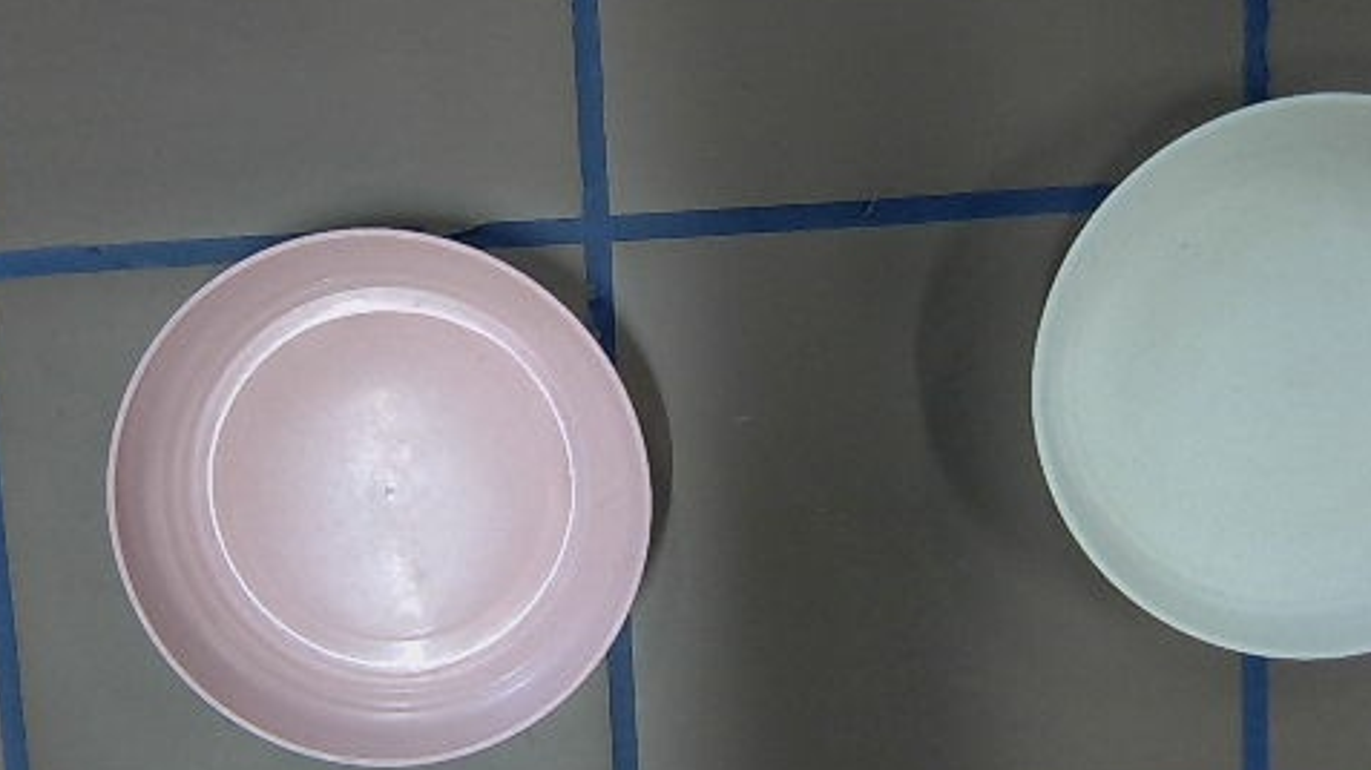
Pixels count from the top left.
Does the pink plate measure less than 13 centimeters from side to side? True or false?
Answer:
False.
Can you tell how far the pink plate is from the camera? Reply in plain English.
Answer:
Depth: 51.4 centimeters.
